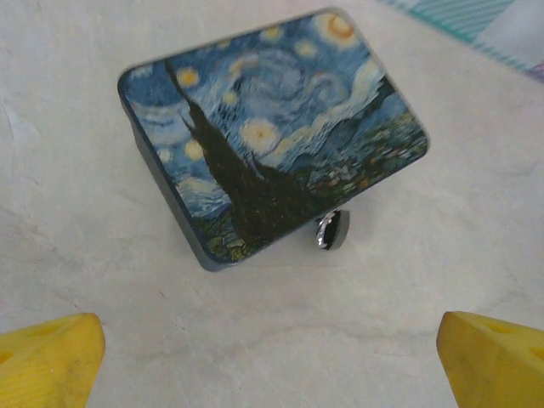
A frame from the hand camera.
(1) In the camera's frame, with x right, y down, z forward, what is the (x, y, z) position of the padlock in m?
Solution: (0.045, 0.017, 0.240)
